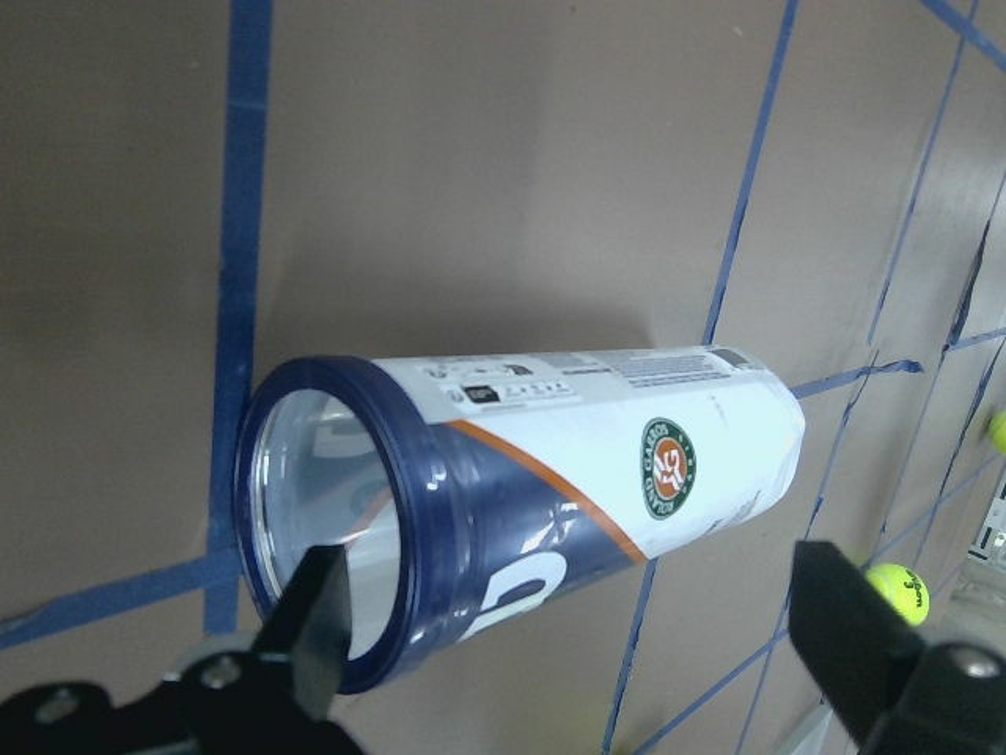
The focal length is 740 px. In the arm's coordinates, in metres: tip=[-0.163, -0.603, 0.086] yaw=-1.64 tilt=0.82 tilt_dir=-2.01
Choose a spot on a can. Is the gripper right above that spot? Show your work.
Can: pixel (483, 486)
Spot straight below the gripper: (524, 525)
Offset right in the image ≈ -0.008 m
Offset up in the image ≈ 0.012 m
Image right, in the arm's axes = (cos(yaw), sin(yaw)) = (cos(-1.64), sin(-1.64)) = (-0.069, -0.998)
Image up, in the arm's axes = (-sin(yaw), cos(yaw)) = (0.998, -0.069)
Move = offset right × image right + offset up × image up = -0.008 × (-0.069, -0.998) + 0.012 × (0.998, -0.069) = (0.013, 0.007) m
New position = tip + move = (-0.163, -0.603) + (0.013, 0.007) = (-0.150, -0.596) m
Length of the move = √(0.013² + 0.007²) = 0.015 m
Lined up (within 0.02 m)? 0.015 < 0.02, so yes
